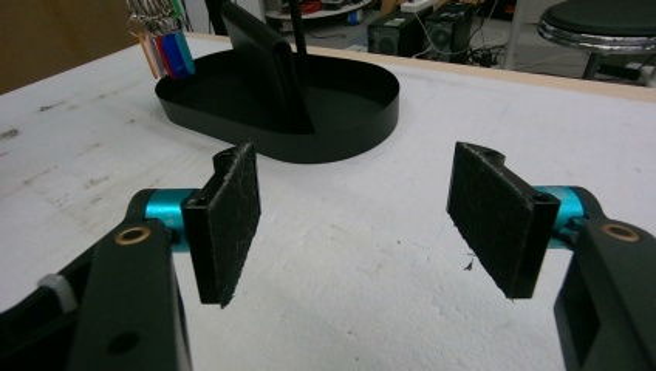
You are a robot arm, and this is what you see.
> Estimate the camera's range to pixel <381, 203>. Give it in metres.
0.242 m
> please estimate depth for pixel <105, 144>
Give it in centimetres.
35.7 cm
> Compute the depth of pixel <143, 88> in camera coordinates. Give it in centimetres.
47.2 cm
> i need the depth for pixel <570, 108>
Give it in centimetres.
30.8 cm
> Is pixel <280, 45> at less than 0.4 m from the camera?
yes
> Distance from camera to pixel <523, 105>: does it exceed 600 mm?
no
